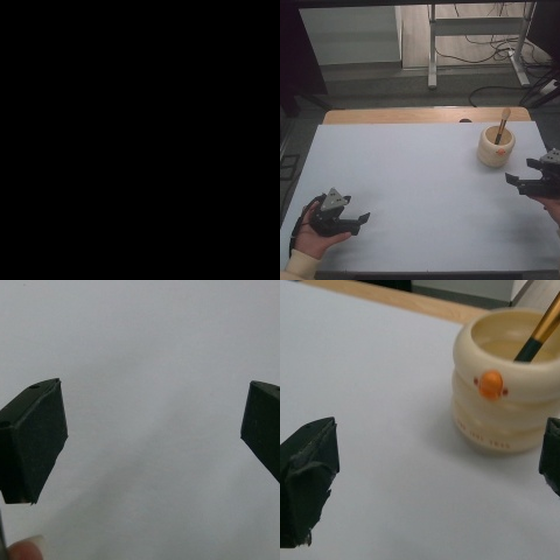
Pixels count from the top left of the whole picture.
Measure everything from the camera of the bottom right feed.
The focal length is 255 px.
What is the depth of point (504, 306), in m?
1.593
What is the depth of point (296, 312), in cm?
47.5
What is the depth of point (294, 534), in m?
0.069
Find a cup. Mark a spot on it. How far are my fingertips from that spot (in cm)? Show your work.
Where the fingertips would meet: at (434, 434), depth ≈ 11.2 cm
Cup: at (518, 397), depth ≈ 18.2 cm
Forward = object depth − fingertip depth = 18.2 − 11.2 = 7.0 cm
Right of the fingertips ≈ 6.6 cm
Down from the fingertips ≈ -2.3 cm
Straight-line distance = √(forward² + right² + down²) = √(7.0² + 6.6² + (-2.3)²) = 9.9 cm
